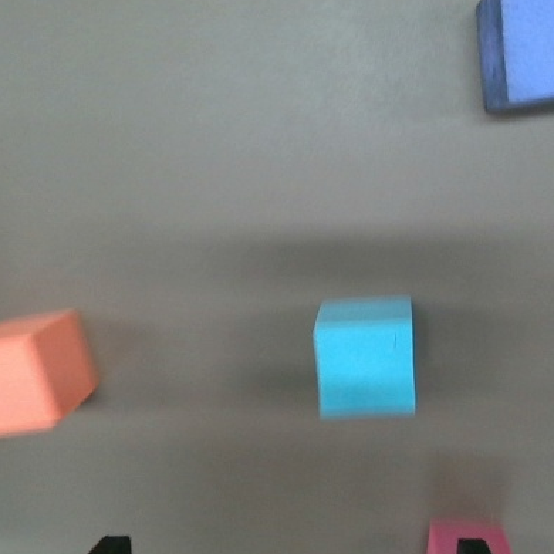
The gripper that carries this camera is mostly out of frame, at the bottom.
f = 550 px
In the tool frame, the up-or-down offset from the tool line to the blue block at (362,335) is 0.051 m up.
To line up with the blue block at (362,335), the gripper must shift right.
Depth-wise, along the approach, the blue block at (362,335) lies in front of the fingers by 0.174 m.
